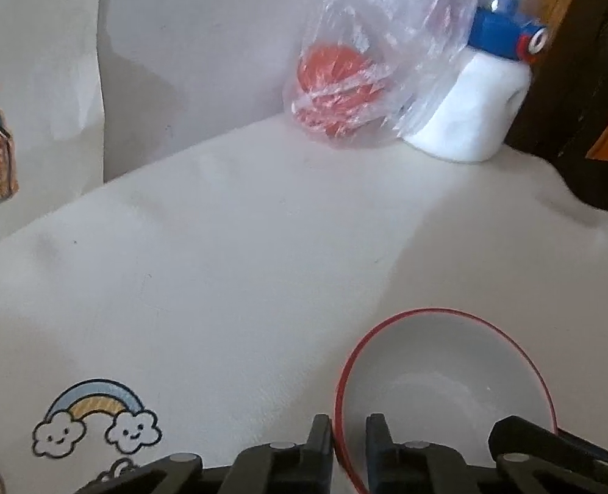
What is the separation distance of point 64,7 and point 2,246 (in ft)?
0.46

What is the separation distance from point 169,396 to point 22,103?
0.580 ft

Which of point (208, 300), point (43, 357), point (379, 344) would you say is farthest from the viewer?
point (208, 300)

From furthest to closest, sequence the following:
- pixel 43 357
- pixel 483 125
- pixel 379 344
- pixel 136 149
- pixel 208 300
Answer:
pixel 483 125 > pixel 136 149 > pixel 208 300 > pixel 43 357 > pixel 379 344

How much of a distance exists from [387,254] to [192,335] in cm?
12.9

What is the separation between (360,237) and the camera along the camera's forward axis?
28.5 centimetres

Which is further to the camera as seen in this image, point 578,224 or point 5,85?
point 578,224

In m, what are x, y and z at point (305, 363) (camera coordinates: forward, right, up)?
(0.215, 0.001, -0.056)

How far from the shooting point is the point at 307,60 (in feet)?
1.08

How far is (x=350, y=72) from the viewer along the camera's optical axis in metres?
0.31

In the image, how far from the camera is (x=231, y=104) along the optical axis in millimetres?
340

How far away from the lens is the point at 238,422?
18.8 cm

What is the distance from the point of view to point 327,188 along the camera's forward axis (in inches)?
12.42

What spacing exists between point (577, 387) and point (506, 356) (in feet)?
0.35

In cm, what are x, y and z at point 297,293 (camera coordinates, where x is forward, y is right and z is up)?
(24.5, -0.3, -2.5)

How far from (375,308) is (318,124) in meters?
0.16

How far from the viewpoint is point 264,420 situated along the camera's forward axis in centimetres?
19.1

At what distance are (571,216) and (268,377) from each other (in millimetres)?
303

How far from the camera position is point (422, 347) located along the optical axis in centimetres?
17.4

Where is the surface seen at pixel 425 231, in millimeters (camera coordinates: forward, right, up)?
(301, 82, 12)

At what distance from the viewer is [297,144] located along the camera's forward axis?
0.35 m

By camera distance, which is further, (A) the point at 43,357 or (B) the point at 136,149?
(B) the point at 136,149

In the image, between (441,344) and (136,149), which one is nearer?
(441,344)
